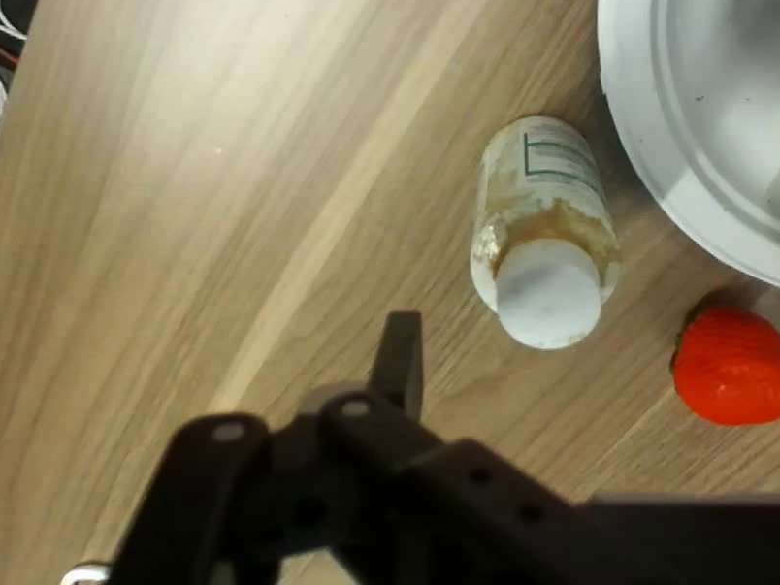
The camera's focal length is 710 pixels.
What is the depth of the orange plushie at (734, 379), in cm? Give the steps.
Real size ≈ 4.4 cm
Endpoints: (734, 306), (734, 426)
Size in pixels = 426 - 306 = 120 px
Depth = focal length * real size / size in pixels = 710 * 4.4 / 120 = 26.0 cm
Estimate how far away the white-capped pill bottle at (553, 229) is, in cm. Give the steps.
Real size ≈ 3.9 cm
Endpoints: (470, 253), (609, 214)
Size in pixels = sqrt((609 - 470)^2 + (253 - 214)^2) = 144 px
Depth = focal length * real size / size in pixels = 710 * 3.9 / 144 = 19.2 cm
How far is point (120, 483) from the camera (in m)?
0.352
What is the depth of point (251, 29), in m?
0.245
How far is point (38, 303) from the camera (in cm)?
30.5
